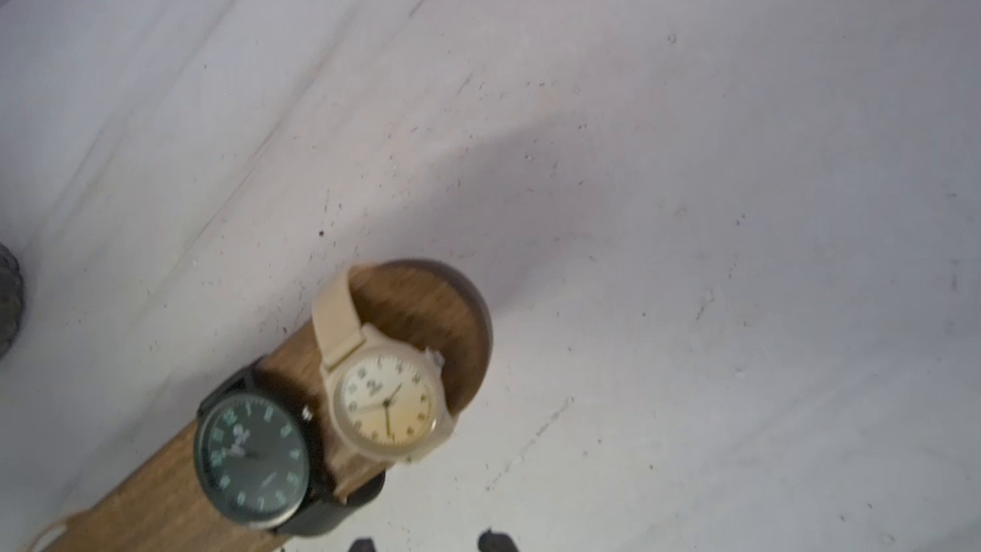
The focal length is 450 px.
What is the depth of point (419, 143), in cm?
23.2
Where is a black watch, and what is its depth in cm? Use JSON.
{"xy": [260, 455], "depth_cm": 13.6}
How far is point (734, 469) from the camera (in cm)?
16.9
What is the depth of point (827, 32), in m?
0.173
